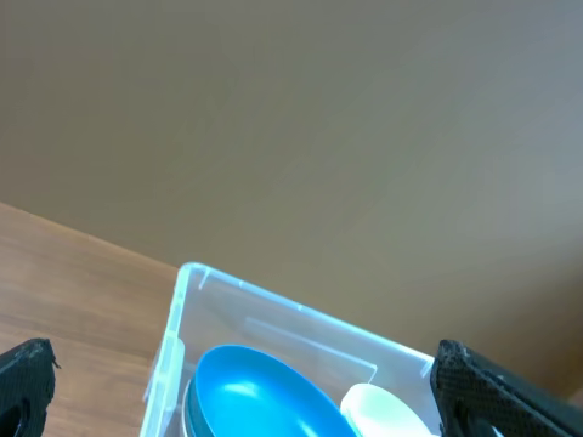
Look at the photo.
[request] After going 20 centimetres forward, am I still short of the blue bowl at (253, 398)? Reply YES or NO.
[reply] YES
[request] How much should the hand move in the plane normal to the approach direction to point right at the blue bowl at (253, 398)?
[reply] right: 0.9 centimetres, then down: 31.0 centimetres
